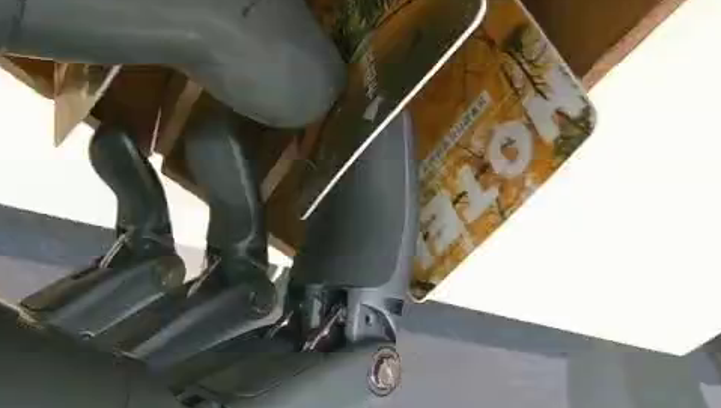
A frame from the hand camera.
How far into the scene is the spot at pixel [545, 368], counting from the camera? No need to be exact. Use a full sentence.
Relative to the camera, the spot at pixel [545, 368] sits at a depth of 202 cm.
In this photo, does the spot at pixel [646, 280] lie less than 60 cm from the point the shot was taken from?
yep
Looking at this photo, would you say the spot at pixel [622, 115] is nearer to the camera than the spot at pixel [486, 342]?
yep
